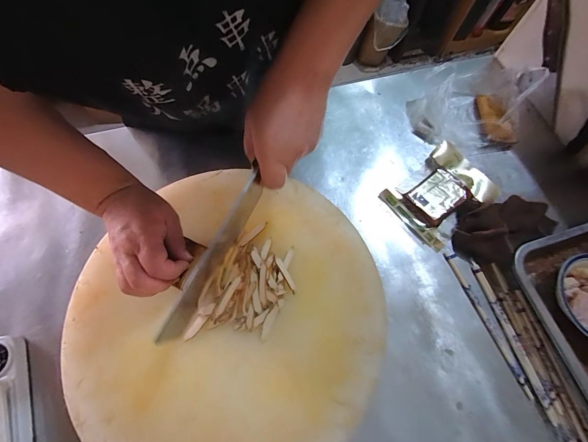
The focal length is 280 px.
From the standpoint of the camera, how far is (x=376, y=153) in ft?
1.772

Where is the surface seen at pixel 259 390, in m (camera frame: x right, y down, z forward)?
(-0.040, 0.202, 0.341)

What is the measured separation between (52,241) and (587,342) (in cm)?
85.0

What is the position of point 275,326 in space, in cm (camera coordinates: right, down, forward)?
(-2.4, 13.6, 36.5)

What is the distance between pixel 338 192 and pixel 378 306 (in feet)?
0.716

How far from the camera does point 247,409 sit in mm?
334

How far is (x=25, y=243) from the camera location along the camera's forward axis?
455mm

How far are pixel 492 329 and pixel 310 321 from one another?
11.11 inches

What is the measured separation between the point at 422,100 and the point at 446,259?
0.324 meters

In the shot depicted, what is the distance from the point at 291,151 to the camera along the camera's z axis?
0.282m

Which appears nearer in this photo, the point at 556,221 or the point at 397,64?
the point at 556,221

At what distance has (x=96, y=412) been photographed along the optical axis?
325 millimetres

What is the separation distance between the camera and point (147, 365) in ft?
1.144

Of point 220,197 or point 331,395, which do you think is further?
point 220,197

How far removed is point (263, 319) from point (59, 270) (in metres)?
0.338

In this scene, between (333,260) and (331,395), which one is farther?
(333,260)

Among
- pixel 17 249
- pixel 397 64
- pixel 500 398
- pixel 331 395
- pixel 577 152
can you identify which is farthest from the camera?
pixel 397 64

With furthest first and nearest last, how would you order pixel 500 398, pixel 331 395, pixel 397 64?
pixel 397 64 > pixel 500 398 > pixel 331 395

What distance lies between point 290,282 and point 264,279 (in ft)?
0.126

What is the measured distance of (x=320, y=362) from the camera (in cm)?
35.4

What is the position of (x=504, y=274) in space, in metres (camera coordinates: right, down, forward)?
(0.328, 0.083, 0.437)

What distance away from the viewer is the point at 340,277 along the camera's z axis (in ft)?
1.277

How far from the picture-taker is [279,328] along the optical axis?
0.366 m
